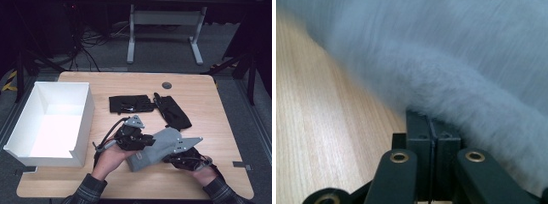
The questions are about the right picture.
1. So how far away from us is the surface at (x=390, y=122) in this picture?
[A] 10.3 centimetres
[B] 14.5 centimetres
[B] 14.5 centimetres
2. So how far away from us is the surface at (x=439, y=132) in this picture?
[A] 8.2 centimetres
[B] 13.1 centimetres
[A] 8.2 centimetres
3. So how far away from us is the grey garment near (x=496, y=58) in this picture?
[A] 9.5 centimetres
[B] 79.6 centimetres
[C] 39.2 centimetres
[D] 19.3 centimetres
[A] 9.5 centimetres
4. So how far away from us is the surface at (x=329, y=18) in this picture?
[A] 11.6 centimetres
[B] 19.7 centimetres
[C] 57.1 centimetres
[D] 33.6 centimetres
[A] 11.6 centimetres
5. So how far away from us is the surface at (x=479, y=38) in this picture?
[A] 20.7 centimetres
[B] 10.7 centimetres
[B] 10.7 centimetres
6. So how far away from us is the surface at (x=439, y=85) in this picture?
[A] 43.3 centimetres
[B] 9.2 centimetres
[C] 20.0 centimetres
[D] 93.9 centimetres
[B] 9.2 centimetres
